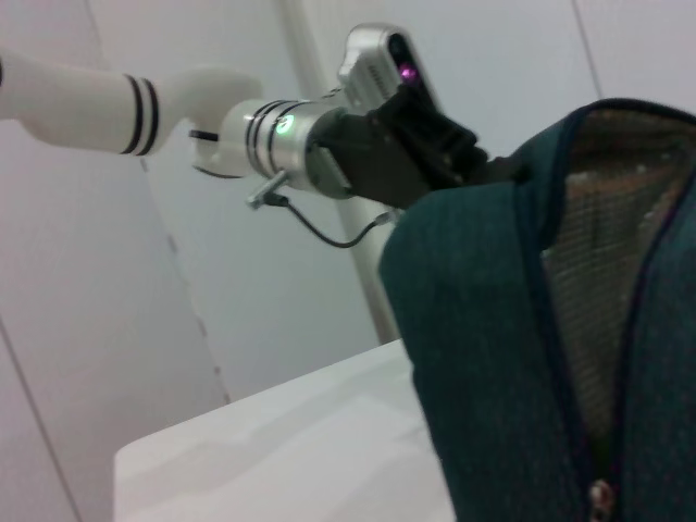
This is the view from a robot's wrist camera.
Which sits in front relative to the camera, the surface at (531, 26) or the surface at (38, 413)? the surface at (531, 26)
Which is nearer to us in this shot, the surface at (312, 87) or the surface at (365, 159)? the surface at (365, 159)
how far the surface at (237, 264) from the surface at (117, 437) around 1.5 ft
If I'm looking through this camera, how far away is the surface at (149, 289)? around 4.6 ft
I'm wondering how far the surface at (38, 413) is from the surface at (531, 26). around 4.0 ft
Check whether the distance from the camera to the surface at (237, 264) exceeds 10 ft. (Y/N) N
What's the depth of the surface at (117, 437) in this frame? around 4.6 ft
